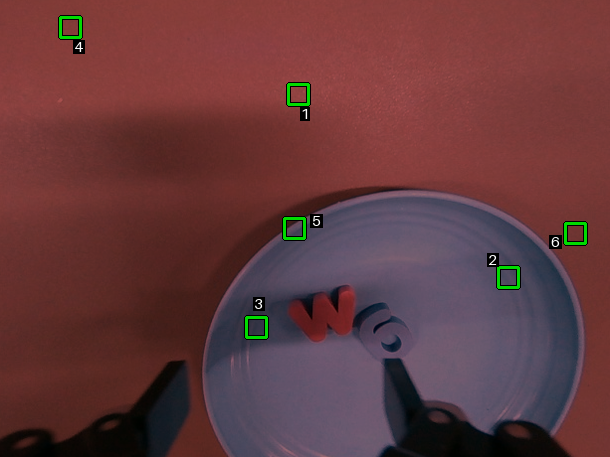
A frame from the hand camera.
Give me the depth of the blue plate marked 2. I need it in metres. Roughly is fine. About 0.20 m from the camera.
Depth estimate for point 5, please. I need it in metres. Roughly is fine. It's 0.17 m away.
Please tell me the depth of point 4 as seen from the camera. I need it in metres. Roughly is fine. Depth: 0.17 m.
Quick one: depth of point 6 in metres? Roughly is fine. I'd estimate 0.21 m.
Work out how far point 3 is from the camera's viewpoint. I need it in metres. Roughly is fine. About 0.21 m from the camera.
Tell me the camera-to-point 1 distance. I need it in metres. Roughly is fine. Point 1 sits about 0.18 m away.
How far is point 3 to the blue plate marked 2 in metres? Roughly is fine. Approximately 0.14 m.
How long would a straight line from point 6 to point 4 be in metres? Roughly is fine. 0.27 m
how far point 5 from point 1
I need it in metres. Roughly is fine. roughly 0.06 m
